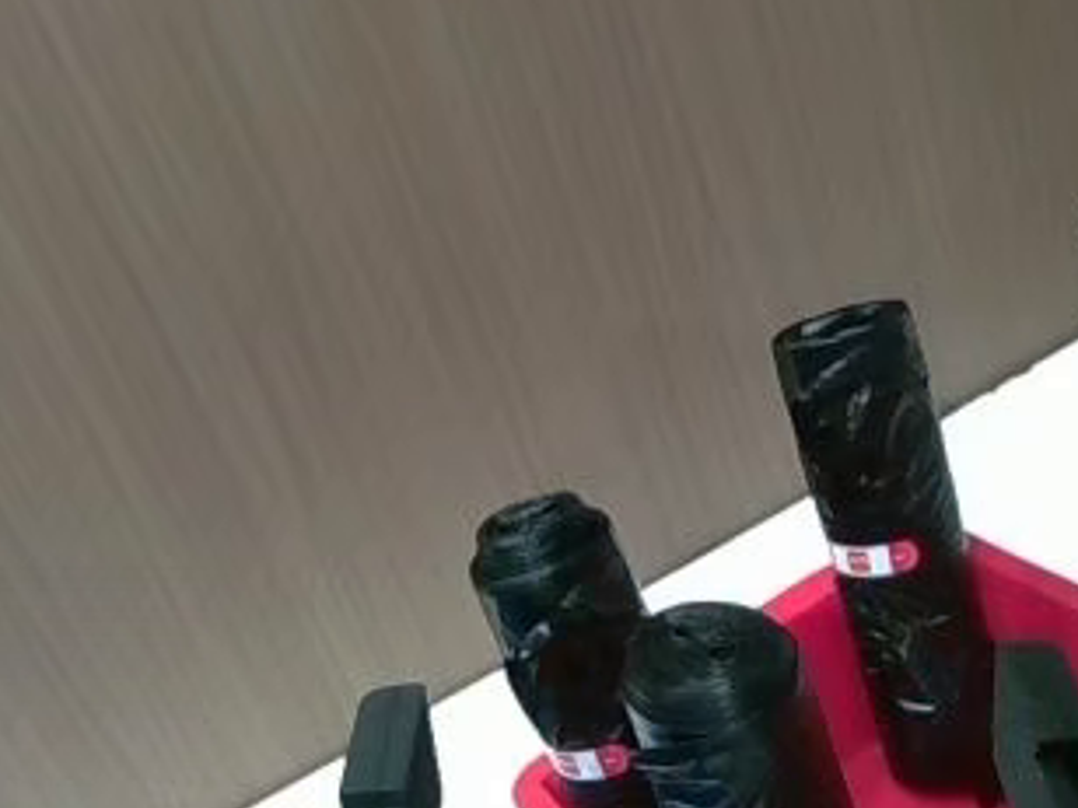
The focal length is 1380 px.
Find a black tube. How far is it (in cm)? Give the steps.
Location: (848, 365)
Edge pixels: (836, 313), (965, 789)
Span in the image = √((965 - 836)² + (789 - 313)²) = 493 px
True span ≈ 16.3 cm
Distance from the camera = focal length × true span / span in the image = 1380 × 16.3 / 493 = 45.6 cm
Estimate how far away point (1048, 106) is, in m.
0.696
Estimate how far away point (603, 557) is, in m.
0.381
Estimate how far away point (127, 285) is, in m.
0.511
